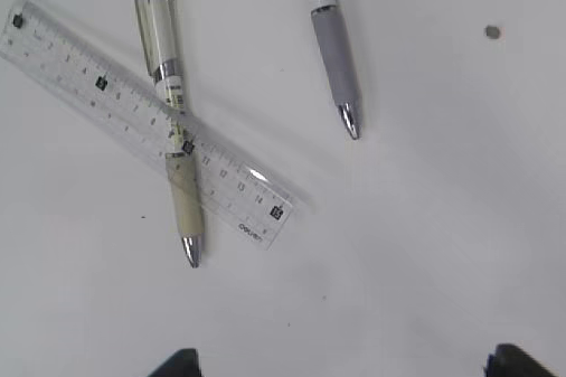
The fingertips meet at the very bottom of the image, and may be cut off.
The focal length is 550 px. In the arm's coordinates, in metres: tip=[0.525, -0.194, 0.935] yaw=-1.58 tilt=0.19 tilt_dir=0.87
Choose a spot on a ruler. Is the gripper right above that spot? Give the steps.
Ruler: at (241, 190)
Going straight down, the gripper lands at: (379, 209)
Gap right in the image ~ -0.062 m
Gap up in the image ~ 0.009 m
Image right, in the arm's axes = (cos(yaw), sin(yaw)) = (cos(-1.58), sin(-1.58)) = (-0.009, -1.000)
Image up, in the arm's axes = (-sin(yaw), cos(yaw)) = (1.000, -0.009)
Move = gap right * image right + gap up * image up = -0.062 * (-0.009, -1.000) + 0.009 * (1.000, -0.009) = (0.010, 0.062) m
Goal = tip + move = (0.525, -0.194) + (0.010, 0.062) = (0.535, -0.132) m
Length of the move = sqrt(0.010**2 + 0.062**2) = 0.063 m
Lined up (within 0.02 m)? 0.063 >= 0.02, so no
